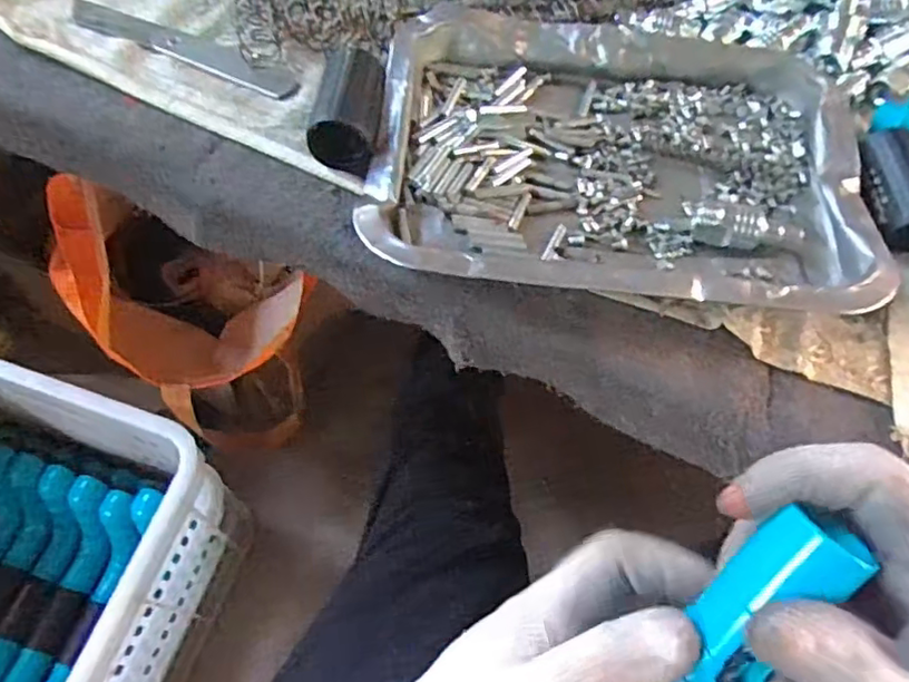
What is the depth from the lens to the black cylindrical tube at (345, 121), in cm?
34.8
